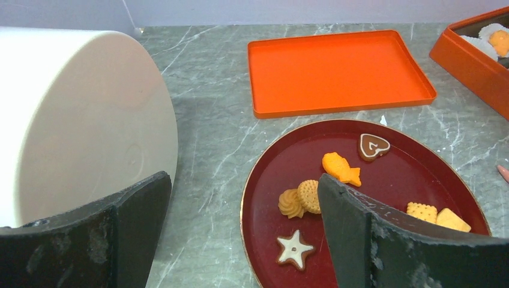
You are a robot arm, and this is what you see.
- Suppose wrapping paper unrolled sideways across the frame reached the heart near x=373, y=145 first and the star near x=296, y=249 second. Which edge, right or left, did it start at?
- right
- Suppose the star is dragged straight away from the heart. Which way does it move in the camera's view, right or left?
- left
